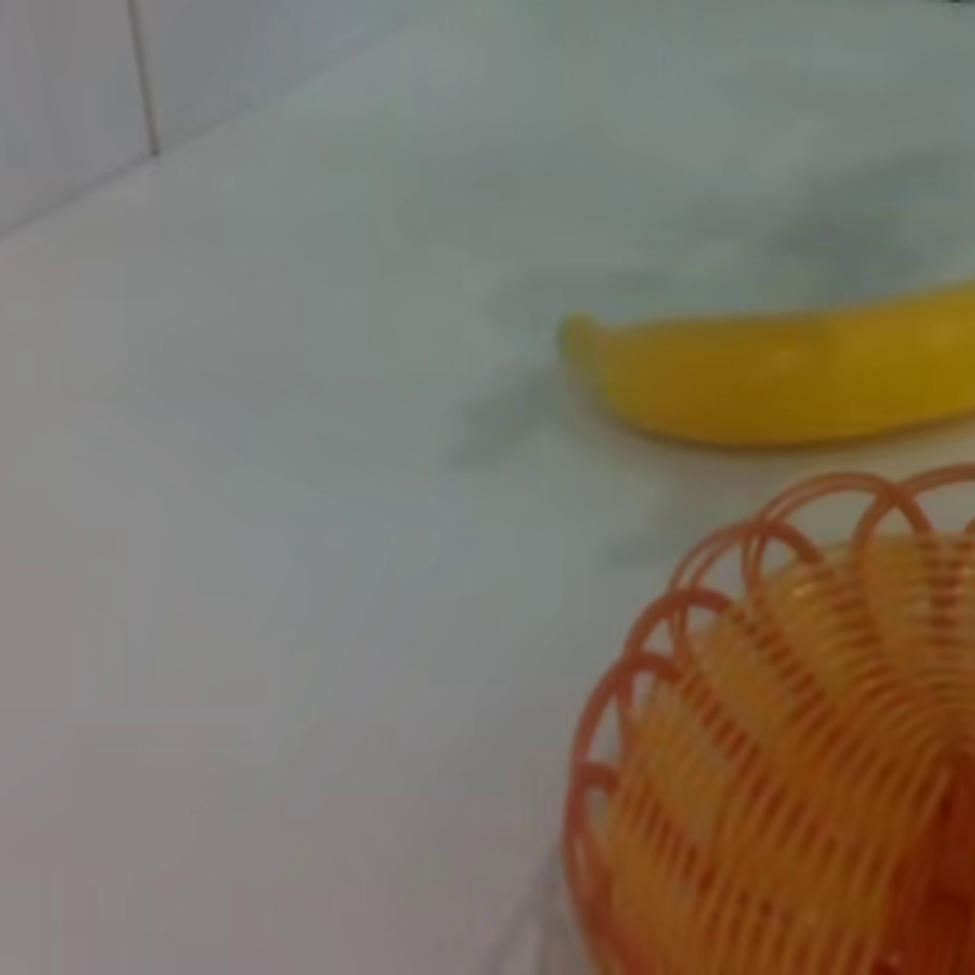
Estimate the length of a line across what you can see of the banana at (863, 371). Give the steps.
Actual size ≈ 3.7 cm
Edge pixels: (855, 308), (872, 438)
Size in pixels = √((872 − 855)² + (438 − 308)²) = 131 px
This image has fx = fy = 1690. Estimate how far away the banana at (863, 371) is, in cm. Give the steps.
Distance from the camera = focal length × actual size ÷ size in pixels = 1690 × 3.7 ÷ 131 = 47.7 cm
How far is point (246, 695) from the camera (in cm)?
38.6
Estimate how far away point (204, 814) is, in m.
0.351
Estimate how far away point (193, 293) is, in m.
0.587
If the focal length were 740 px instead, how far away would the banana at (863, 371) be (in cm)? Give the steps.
Distance from the camera = focal length × actual size ÷ size in pixels = 740 × 3.7 ÷ 131 = 20.9 cm
